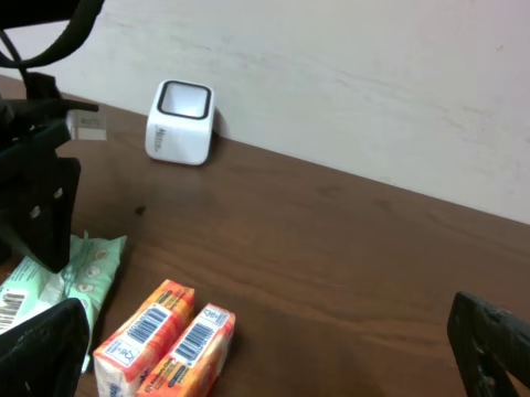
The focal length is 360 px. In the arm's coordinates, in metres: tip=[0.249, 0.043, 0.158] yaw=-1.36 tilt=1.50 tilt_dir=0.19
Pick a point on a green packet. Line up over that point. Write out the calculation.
Green packet: pixel (35, 288)
Spot straight below the gripper: below the picture
Offset right in the picture ~ -0.139 m
Offset up in the picture ~ 0.123 m
Picture right, in the arm's axes = (cos(yaw), sin(yaw)) = (cos(-1.36), sin(-1.36)) = (0.209, -0.978)
Picture up, in the arm's axes = (-sin(yaw), cos(yaw)) = (0.978, 0.209)
Move = offset right * picture right + offset up * picture up = -0.139 * (0.209, -0.978) + 0.123 * (0.978, 0.209) = (0.091, 0.162) m
New position = tip + move = (0.249, 0.043) + (0.091, 0.162) = (0.340, 0.205) m
Distance to move = sqrt(0.091**2 + 0.162**2) = 0.186 m
Lined up before the move (within 0.02 m)? 0.186 >= 0.02, so no
